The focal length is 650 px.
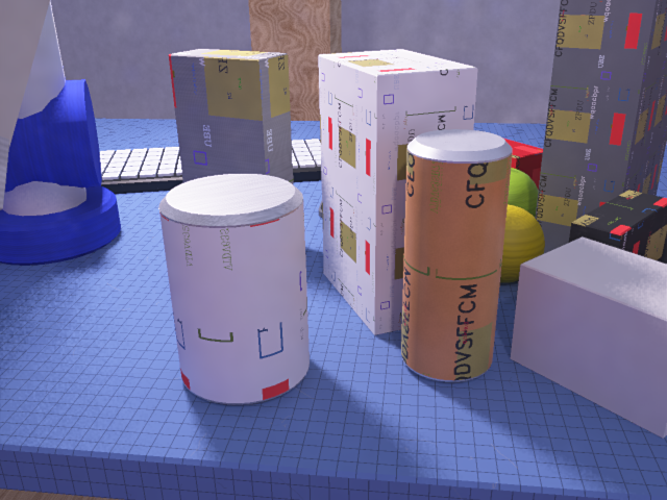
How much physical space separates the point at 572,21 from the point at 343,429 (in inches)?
12.37

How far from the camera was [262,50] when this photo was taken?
6.496ft

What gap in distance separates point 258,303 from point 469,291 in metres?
0.11

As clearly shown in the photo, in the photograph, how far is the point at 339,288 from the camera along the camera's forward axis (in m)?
0.47

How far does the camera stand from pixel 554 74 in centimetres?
46.1

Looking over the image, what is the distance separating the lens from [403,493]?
0.30 meters

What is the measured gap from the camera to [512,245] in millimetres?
445

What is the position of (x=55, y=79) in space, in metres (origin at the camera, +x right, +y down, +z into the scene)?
(-0.215, -0.132, 0.502)

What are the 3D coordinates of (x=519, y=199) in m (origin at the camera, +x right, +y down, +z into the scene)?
(0.151, -0.041, 0.526)

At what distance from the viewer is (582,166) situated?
47.2 centimetres

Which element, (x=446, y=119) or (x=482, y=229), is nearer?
(x=482, y=229)

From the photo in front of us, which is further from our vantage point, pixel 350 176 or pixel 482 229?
pixel 350 176

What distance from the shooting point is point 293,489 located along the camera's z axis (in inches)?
12.20

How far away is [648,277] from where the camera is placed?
0.34 metres

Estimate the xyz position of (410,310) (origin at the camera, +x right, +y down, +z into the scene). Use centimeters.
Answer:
(4.2, 3.4, 35.9)

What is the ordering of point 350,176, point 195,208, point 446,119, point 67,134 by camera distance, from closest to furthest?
point 195,208 < point 446,119 < point 350,176 < point 67,134

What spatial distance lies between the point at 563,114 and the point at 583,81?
2.6 centimetres

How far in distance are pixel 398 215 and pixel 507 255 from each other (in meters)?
0.10

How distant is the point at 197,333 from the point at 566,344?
0.644 ft

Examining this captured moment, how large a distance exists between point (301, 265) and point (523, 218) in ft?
0.62

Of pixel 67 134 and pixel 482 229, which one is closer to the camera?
pixel 482 229

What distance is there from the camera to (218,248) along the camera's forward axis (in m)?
0.31

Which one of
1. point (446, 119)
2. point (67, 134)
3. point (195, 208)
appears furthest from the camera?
point (67, 134)
